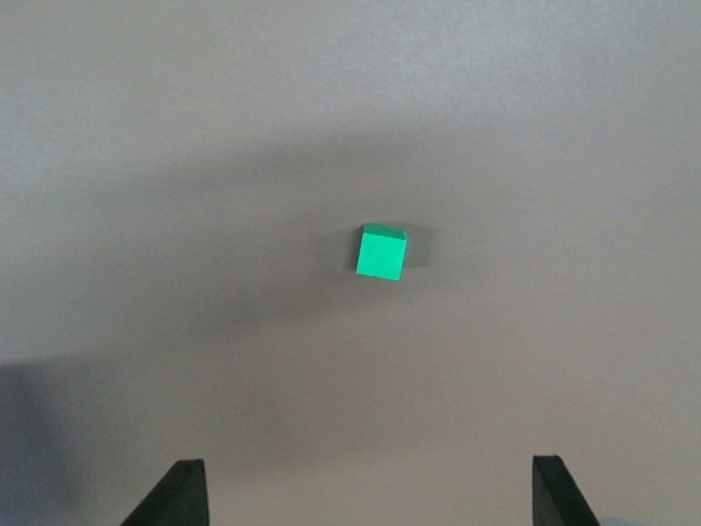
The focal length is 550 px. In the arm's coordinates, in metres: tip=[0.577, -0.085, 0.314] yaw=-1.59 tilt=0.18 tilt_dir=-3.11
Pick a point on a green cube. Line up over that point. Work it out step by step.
Green cube: at (383, 246)
Going straight down, the gripper lands at: (387, 228)
Offset right in the picture: about -0.004 m
Offset up in the picture: about -0.012 m
Picture right, in the arm's axes = (cos(yaw), sin(yaw)) = (cos(-1.59), sin(-1.59)) = (-0.019, -1.000)
Picture up, in the arm's axes = (-sin(yaw), cos(yaw)) = (1.000, -0.019)
Move = offset right * picture right + offset up * picture up = -0.004 * (-0.019, -1.000) + (-0.012) * (1.000, -0.019) = (-0.012, 0.004) m
Goal = tip + move = (0.577, -0.085) + (-0.012, 0.004) = (0.565, -0.081) m
Length of the move = sqrt((-0.012)^2 + 0.004^2) = 0.013 m
Lined up before moving (within 0.02 m)? 0.013 < 0.02, so yes
